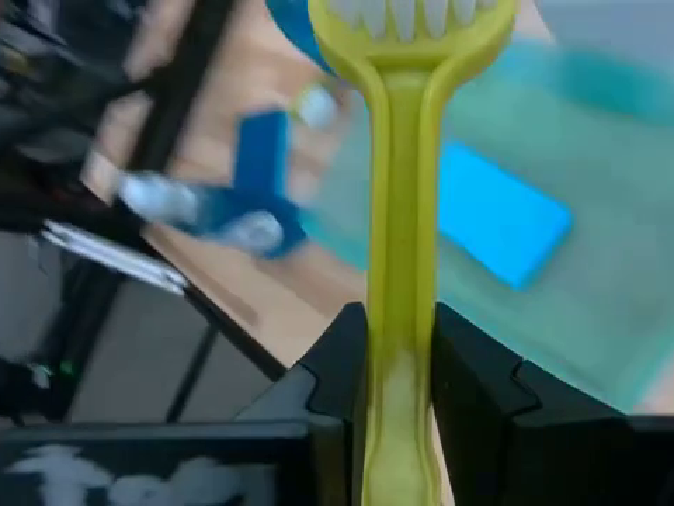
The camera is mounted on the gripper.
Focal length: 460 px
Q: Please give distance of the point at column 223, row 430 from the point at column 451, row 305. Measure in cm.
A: 33.1
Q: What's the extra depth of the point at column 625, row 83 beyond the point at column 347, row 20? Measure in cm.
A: 19.0
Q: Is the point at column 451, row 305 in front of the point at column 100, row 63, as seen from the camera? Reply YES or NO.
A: YES.
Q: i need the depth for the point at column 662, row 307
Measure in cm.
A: 27.0
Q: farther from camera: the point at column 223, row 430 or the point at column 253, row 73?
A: point at column 253, row 73
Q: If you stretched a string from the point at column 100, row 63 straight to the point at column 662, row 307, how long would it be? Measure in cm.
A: 225.1
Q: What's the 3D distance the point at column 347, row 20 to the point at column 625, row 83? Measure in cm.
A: 27.4
